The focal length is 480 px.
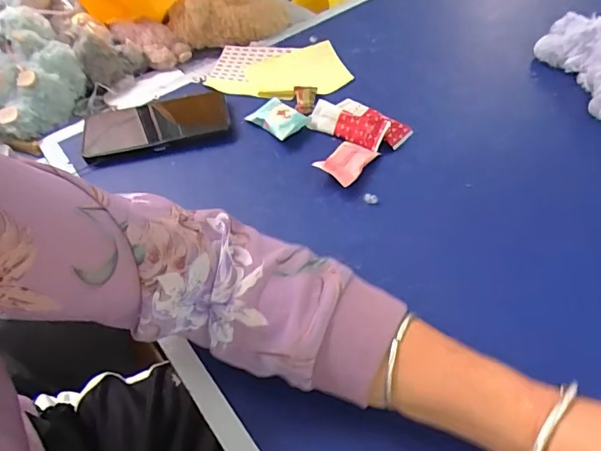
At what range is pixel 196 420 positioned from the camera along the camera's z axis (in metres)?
0.502

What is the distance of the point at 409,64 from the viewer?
607mm

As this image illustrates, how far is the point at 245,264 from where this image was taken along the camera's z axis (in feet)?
1.084

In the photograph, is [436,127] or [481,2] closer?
[436,127]

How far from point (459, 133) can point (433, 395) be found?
1.095 feet

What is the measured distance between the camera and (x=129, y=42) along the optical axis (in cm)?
66.5

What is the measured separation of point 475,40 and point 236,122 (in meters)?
0.355

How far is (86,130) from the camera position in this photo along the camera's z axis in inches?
21.96

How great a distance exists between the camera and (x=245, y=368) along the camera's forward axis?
13.46 inches

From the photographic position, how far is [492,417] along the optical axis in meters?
0.273

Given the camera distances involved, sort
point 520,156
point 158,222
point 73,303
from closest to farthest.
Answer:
point 73,303 < point 158,222 < point 520,156

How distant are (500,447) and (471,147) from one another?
327 mm

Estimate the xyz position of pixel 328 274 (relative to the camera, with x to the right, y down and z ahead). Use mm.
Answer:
(19, 33, 325)

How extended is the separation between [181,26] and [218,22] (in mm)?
58

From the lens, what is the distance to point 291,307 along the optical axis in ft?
1.044

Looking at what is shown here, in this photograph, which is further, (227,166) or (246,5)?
(246,5)

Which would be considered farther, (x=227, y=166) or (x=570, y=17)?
(x=570, y=17)

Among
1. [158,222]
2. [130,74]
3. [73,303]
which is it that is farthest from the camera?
[130,74]

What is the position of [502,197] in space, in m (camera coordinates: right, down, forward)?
(0.204, -0.028, 0.485)

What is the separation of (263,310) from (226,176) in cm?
22.1

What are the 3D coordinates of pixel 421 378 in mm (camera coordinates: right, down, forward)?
(73, 92, 290)

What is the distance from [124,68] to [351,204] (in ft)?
1.294

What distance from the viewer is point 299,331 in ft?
1.019
